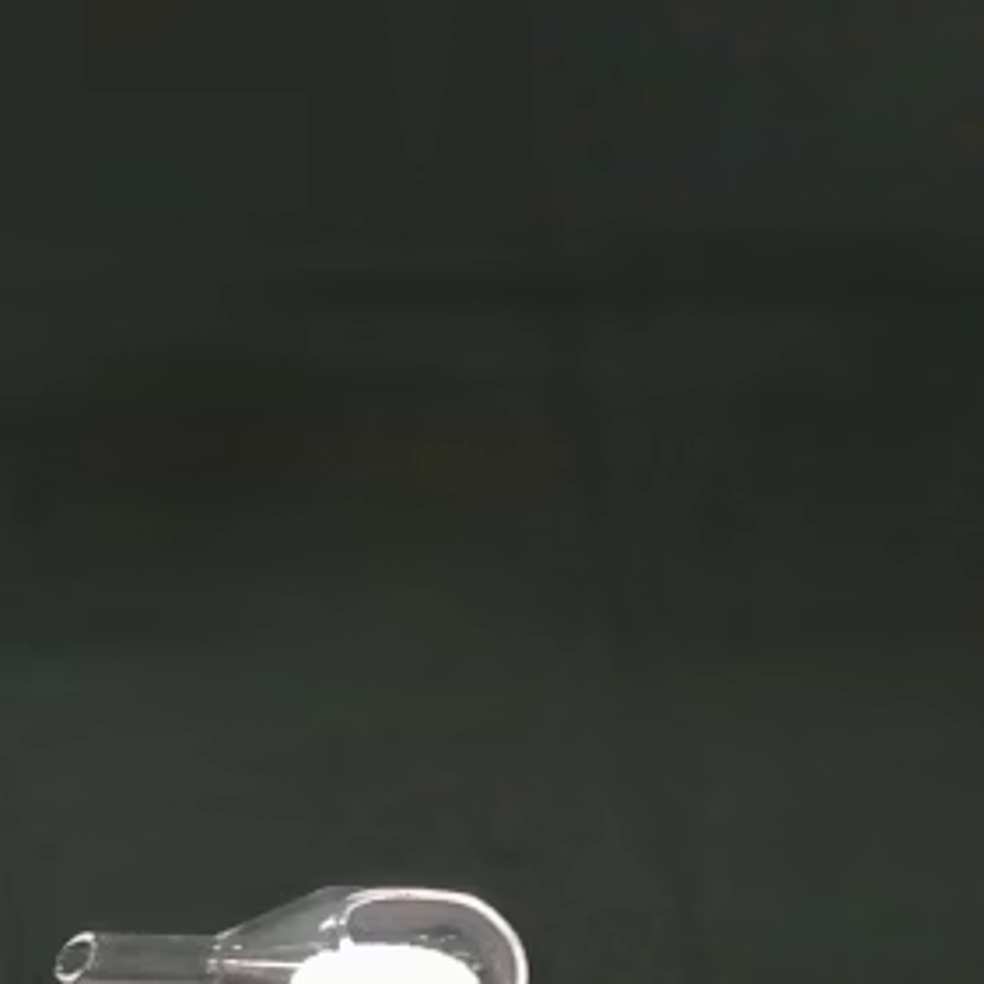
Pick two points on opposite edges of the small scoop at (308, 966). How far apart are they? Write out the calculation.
Real size ~ 10.8 cm
Edge pixels: (57, 966), (527, 966)
Apparent size = 527 - 57 = 470 px
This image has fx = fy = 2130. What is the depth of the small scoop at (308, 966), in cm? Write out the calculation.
Distance = focal length * real size / apparent size = 2130 * 10.8 / 470 = 48.9 cm
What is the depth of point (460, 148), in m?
0.717
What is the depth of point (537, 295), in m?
0.669
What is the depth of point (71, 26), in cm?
74.7
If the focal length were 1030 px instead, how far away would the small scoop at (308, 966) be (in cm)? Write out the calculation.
Distance = focal length * real size / apparent size = 1030 * 10.8 / 470 = 23.7 cm
